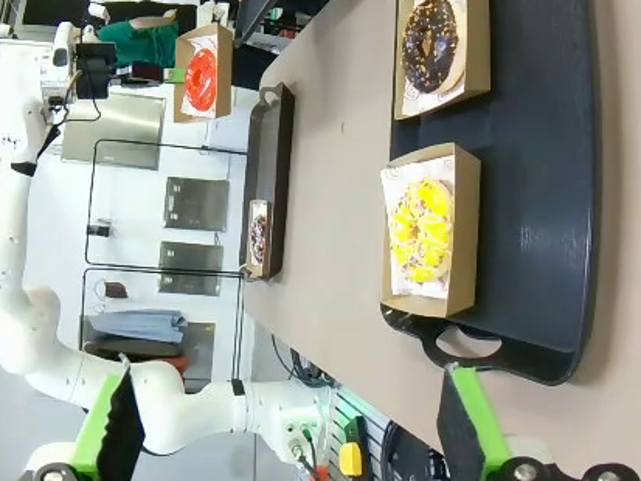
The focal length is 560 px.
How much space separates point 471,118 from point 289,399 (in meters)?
0.836

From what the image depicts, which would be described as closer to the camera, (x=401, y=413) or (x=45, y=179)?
(x=401, y=413)

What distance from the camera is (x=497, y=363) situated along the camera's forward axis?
0.389m

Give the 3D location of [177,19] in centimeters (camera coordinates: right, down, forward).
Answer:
(-78.4, -123.3, 289.9)

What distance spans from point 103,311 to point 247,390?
3432mm

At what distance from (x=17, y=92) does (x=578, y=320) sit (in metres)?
0.801

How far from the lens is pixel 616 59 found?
323mm

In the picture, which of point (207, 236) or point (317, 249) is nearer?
point (317, 249)

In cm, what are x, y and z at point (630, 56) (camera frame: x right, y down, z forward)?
(20.2, -11.6, 31.2)

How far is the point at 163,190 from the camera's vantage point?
4.404 metres

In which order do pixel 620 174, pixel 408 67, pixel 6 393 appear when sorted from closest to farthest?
pixel 620 174 < pixel 408 67 < pixel 6 393

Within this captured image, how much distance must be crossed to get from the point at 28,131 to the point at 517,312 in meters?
0.740

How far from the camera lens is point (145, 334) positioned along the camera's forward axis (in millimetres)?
4202

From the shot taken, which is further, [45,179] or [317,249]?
[45,179]

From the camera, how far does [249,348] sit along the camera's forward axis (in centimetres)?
464.5

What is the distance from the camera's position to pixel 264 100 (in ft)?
4.068

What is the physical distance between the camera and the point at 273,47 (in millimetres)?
3287

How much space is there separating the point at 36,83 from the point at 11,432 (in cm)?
414.2

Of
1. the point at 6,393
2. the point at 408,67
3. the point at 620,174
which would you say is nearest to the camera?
the point at 620,174

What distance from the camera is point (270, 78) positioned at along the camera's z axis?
1242mm

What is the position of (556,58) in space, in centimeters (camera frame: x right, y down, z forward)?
(17.6, -13.3, 37.7)

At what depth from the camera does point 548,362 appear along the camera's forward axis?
35.6 centimetres

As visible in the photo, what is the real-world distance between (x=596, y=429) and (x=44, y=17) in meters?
4.983
